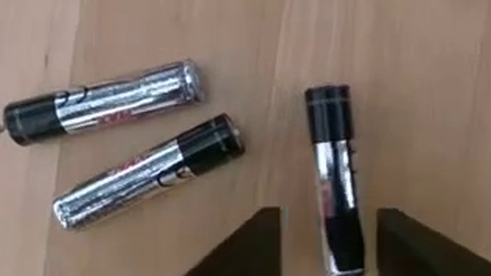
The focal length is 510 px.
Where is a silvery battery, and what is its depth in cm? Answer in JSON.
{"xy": [207, 144], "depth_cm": 11.0}
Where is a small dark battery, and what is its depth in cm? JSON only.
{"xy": [328, 98], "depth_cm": 11.0}
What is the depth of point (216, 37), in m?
0.116
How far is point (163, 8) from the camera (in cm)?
11.6
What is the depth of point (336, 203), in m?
0.110
